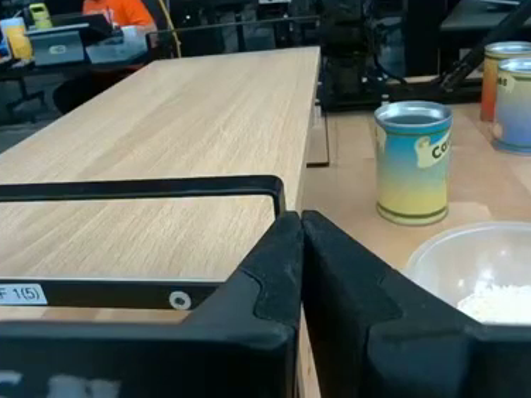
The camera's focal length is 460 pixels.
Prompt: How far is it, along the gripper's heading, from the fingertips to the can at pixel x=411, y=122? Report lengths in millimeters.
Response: Along the gripper's pointing direction, the can at pixel x=411, y=122 lies ahead of the fingertips by 287 mm.

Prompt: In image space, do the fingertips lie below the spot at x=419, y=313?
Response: No.

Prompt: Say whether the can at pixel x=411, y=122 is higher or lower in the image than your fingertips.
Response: In the image, the can at pixel x=411, y=122 appears higher than the fingertips.

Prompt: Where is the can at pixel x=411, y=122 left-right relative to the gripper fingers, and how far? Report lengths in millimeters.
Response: Measured sideways from the fingers, the position of the can at pixel x=411, y=122 is 127 mm to the right.

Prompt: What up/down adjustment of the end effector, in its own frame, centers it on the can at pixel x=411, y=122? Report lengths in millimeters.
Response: In the end effector's frame, the vertical correction needed to align with the can at pixel x=411, y=122 is 59 mm down.

